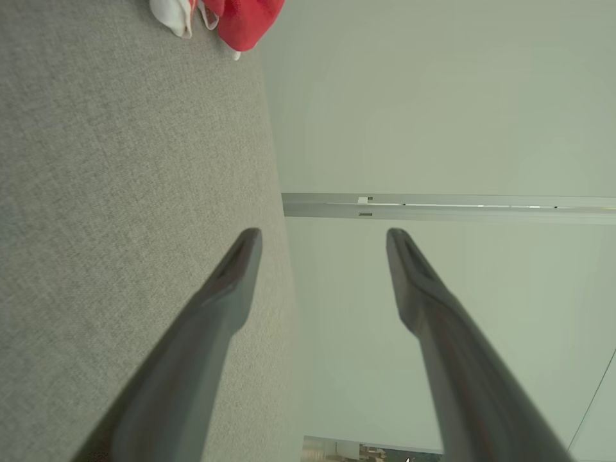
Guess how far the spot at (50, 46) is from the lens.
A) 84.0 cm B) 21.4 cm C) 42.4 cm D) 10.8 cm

D

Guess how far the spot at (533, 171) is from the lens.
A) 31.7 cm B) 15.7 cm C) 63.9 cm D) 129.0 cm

C

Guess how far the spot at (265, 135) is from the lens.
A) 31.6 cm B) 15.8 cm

A

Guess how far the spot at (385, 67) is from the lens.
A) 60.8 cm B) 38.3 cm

A

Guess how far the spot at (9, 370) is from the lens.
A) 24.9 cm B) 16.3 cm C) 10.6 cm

C

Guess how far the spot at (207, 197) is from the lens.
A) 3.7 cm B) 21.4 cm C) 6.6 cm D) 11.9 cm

B

